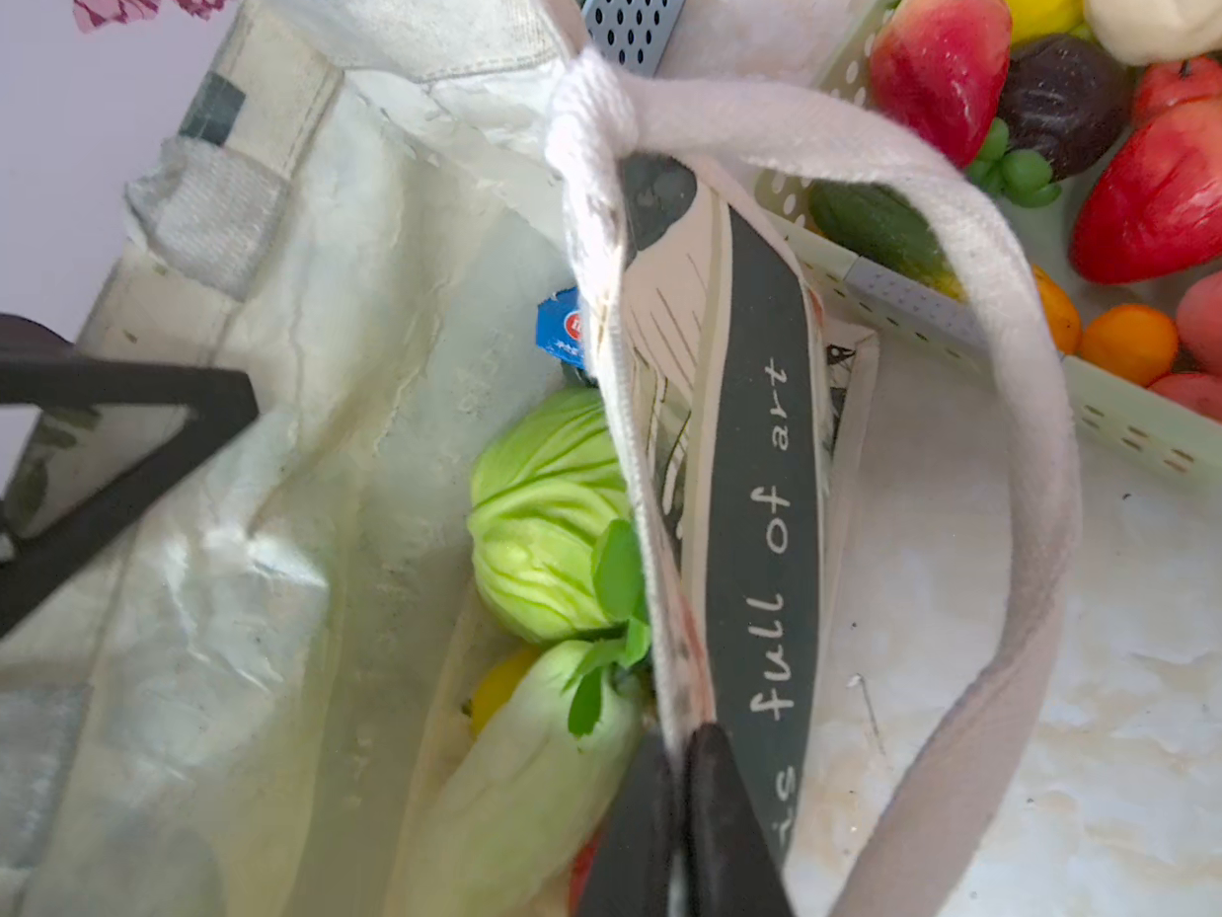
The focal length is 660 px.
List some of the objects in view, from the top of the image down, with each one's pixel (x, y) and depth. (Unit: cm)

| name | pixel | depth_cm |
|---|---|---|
| small orange fruit | [1138, 343] | 25.4 |
| green cabbage | [546, 494] | 24.2 |

